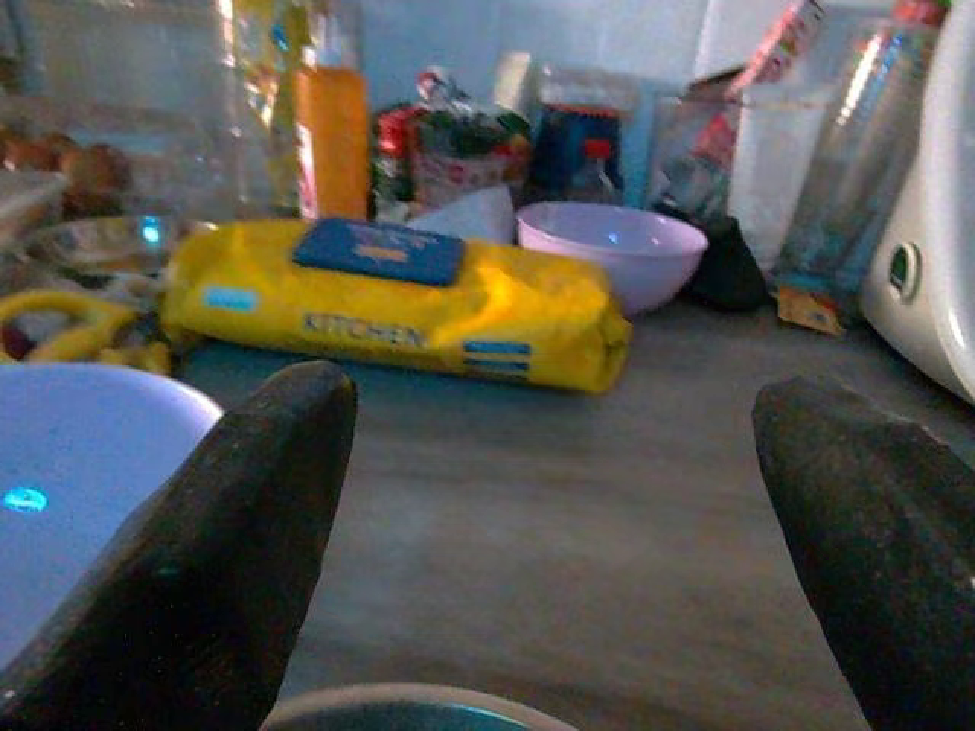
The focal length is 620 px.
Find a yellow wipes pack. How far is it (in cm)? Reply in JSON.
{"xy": [398, 303], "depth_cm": 31.5}
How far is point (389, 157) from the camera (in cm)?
49.7
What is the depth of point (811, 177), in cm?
50.4
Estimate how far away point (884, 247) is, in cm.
43.2
